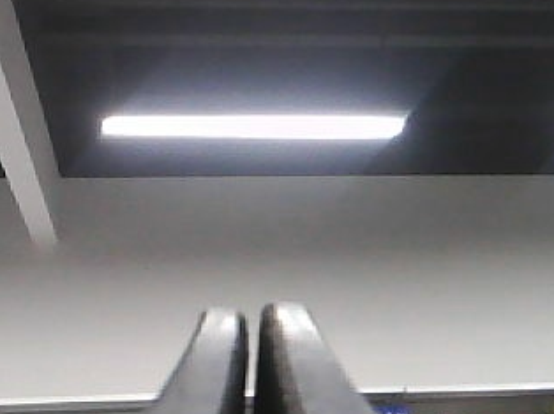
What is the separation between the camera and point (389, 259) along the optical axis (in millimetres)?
4885

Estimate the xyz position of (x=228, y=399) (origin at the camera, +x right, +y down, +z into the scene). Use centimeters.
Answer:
(-0.5, 2.0, 9.2)

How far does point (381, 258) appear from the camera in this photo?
488.8 cm

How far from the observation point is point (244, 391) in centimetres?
10.1

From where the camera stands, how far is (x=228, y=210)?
16.192 feet

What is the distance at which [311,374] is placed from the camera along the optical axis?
0.097 m

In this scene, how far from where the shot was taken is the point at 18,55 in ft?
11.076

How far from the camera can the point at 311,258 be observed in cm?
484.6

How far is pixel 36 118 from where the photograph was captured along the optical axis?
3.865m

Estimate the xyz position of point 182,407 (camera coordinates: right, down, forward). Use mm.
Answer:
(-10, 20, 90)

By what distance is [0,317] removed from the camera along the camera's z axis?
4532mm
